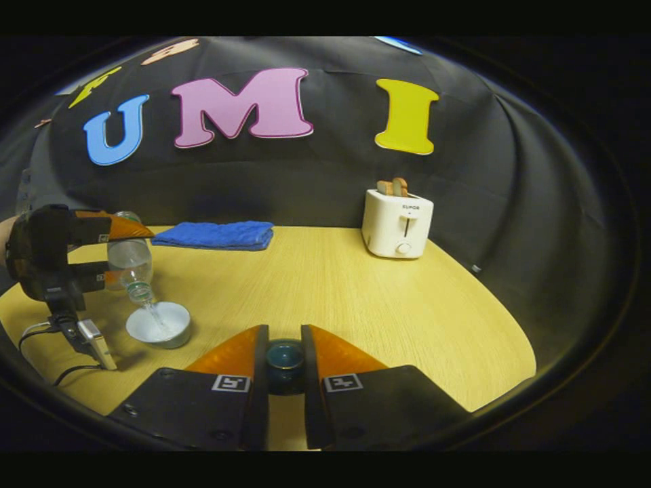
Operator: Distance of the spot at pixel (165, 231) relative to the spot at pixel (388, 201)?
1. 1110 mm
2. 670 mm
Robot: 2
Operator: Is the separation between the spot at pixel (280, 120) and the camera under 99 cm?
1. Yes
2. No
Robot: 1
